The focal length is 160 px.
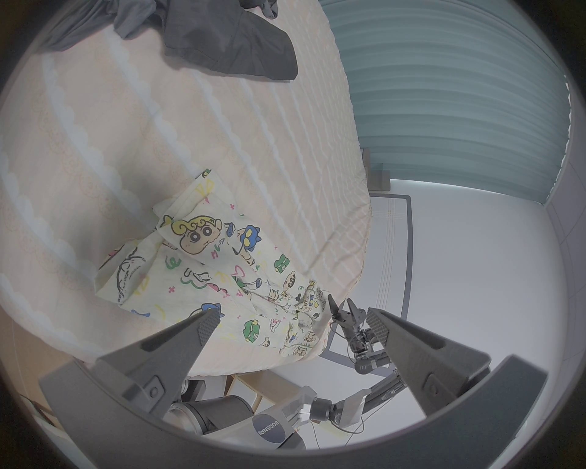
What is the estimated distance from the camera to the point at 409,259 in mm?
1018

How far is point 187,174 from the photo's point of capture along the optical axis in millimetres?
154

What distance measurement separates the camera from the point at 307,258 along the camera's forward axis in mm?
436

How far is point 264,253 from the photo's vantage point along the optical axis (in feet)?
0.913

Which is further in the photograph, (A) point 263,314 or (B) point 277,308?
(B) point 277,308

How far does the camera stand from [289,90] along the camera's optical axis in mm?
281

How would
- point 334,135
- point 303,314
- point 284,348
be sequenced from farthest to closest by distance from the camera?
1. point 334,135
2. point 303,314
3. point 284,348

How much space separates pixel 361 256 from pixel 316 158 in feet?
1.980

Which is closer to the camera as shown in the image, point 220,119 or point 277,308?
point 220,119

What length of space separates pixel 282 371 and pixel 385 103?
221.4 centimetres

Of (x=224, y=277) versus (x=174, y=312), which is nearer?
(x=174, y=312)

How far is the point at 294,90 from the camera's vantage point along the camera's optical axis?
29.5cm

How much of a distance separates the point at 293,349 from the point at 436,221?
1.503 metres

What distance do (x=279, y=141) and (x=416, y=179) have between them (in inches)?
70.62

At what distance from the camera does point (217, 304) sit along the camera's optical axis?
0.192 m

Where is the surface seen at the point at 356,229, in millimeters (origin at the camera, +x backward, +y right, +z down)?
(-830, 350, -31)

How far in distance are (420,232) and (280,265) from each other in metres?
1.328

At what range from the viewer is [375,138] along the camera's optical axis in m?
1.277

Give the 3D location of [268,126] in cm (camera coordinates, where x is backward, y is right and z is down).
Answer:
(-24.8, -4.3, -19.5)

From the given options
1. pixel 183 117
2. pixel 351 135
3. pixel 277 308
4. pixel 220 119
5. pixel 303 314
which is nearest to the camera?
pixel 183 117

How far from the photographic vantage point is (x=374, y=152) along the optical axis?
1.423 m

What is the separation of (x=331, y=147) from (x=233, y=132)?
0.448m

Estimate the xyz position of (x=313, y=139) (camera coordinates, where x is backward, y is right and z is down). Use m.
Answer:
(-0.403, 0.060, -0.268)
